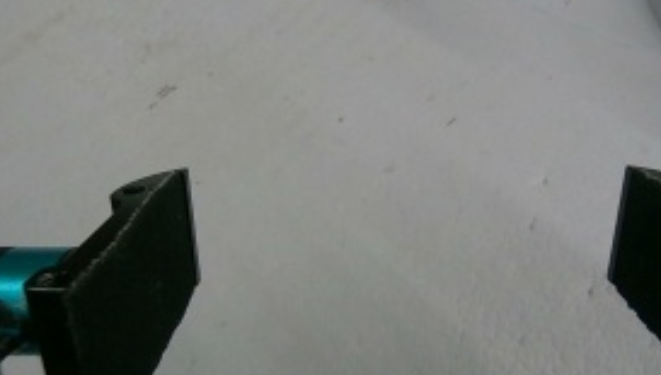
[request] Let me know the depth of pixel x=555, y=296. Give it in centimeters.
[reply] 16.0 cm.
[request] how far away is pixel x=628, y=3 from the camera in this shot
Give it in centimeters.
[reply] 22.7 cm.
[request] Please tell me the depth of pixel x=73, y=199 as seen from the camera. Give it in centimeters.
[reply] 20.9 cm.
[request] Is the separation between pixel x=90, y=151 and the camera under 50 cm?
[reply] Yes.
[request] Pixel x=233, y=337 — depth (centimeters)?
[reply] 16.9 cm.
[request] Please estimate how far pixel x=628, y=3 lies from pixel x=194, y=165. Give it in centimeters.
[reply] 20.1 cm.
